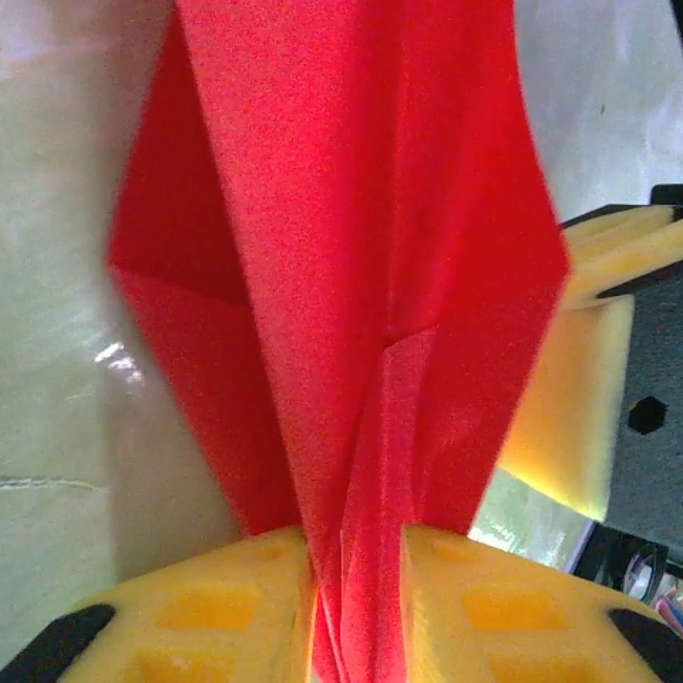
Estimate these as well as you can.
Camera distance of the folded paper at (352,256)? Measure in meters. 0.079
lateral delta fingertips to the folded paper at (352,256)
Measure in meters. left 0.001
